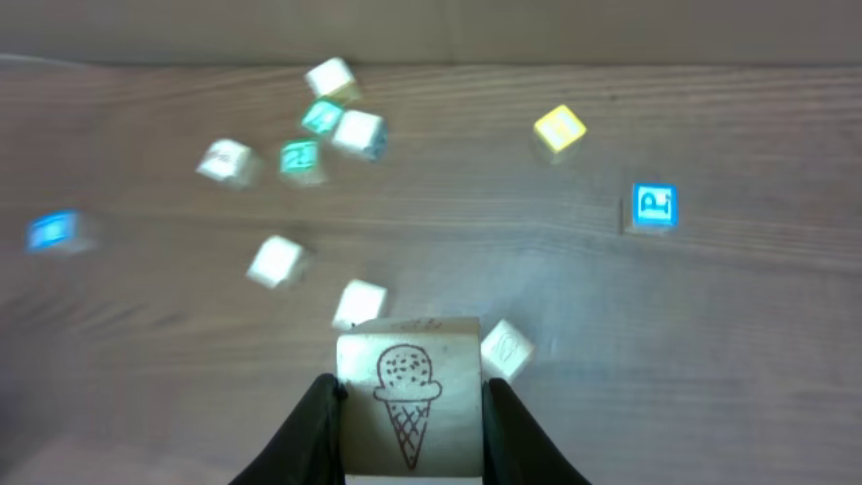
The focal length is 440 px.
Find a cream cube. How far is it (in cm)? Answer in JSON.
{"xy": [364, 297], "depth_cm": 33.5}
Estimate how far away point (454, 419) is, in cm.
8.4
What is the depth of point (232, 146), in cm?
38.7
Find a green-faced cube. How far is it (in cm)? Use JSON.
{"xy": [321, 119], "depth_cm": 37.4}
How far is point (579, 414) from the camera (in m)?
0.315
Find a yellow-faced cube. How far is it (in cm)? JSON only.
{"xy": [558, 128], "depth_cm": 33.6}
